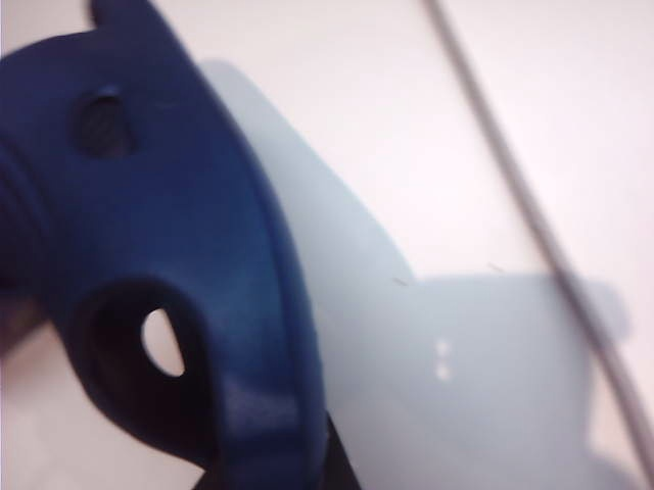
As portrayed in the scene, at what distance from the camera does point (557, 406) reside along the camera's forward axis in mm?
177

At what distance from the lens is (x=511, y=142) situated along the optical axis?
213mm

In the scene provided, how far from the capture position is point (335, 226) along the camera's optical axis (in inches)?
9.62

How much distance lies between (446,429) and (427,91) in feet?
0.538

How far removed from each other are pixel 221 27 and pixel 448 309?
0.859 feet

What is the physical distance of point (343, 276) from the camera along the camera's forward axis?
23.4cm

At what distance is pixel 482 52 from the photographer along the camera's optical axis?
23.3 cm

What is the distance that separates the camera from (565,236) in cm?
19.2

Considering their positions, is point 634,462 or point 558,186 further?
point 558,186

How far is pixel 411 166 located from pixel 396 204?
21 millimetres

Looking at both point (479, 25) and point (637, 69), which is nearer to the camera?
point (637, 69)

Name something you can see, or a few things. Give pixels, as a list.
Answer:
- slipper (184, 236)
- cable (531, 204)

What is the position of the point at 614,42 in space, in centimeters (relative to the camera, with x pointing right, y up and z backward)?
(12.5, 8.9, -20.6)

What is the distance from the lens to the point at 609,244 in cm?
18.4

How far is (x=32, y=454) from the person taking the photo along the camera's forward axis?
29.9 centimetres

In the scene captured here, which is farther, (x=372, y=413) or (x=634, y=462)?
(x=372, y=413)

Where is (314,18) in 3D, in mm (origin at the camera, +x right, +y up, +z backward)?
(-12, 142, -296)

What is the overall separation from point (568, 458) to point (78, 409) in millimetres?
273
